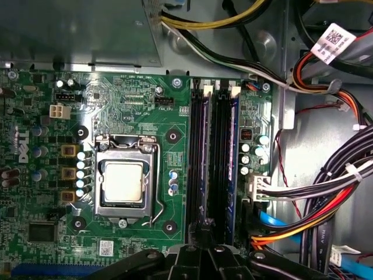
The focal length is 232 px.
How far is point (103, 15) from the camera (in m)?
0.115
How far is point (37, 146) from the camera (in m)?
0.185
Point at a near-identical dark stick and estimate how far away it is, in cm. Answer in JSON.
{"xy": [232, 158], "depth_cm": 16.9}
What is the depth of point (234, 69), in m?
0.194
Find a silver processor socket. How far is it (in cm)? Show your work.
Pixel: (125, 181)
Opposite edges: (129, 135), (129, 223)
Span in the image = 223 − 135 = 88 px
Actual span ≈ 7.1 cm
Distance = focal length × actual span / span in the image = 232 × 7.1 / 88 = 18.7 cm
